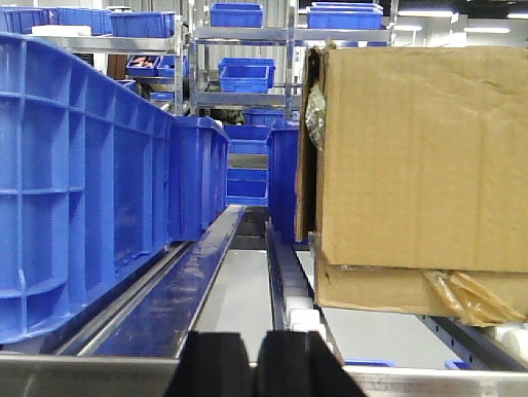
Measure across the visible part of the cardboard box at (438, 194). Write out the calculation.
True span ≈ 18.9 cm
Edge pixels: (438, 48), (438, 315)
Apparent span = 315 - 48 = 267 px
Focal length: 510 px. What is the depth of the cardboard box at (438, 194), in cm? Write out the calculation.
Distance = focal length * true span / apparent span = 510 * 18.9 / 267 = 36.1 cm
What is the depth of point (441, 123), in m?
0.36
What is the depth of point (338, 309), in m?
0.39
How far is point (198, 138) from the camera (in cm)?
68.6
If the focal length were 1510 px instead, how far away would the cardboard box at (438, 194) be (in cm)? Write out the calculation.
Distance = focal length * true span / apparent span = 1510 * 18.9 / 267 = 106.9 cm
